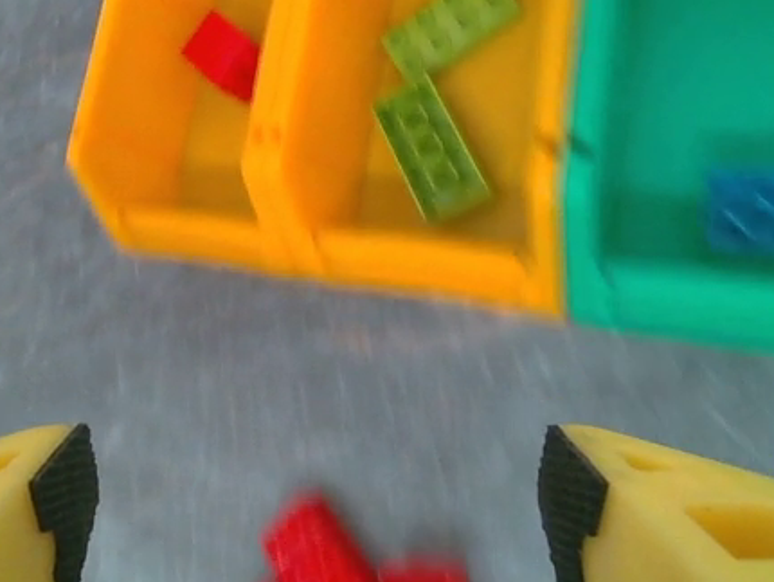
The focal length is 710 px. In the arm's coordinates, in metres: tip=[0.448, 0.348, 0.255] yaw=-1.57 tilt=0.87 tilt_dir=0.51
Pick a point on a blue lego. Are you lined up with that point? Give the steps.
Blue lego: pixel (753, 206)
Where the gripper would land if lowered straight down: (599, 410)
Offset right in the picture ≈ 0.065 m
Offset up in the picture ≈ 0.072 m
Picture right, in the arm's axes = (cos(yaw), sin(yaw)) = (cos(-1.57), sin(-1.57)) = (0.001, -1.000)
Picture up, in the arm's axes = (-sin(yaw), cos(yaw)) = (1.000, 0.001)
Move = offset right × picture right + offset up × picture up = 0.065 × (0.001, -1.000) + 0.072 × (1.000, 0.001) = (0.072, -0.065) m
Goal = tip + move = (0.448, 0.348) + (0.072, -0.065) = (0.520, 0.283) m
Length of the move = √(0.072² + (-0.065)²) = 0.097 m
Lined up (within 0.02 m)? 0.097 ≥ 0.02, so no
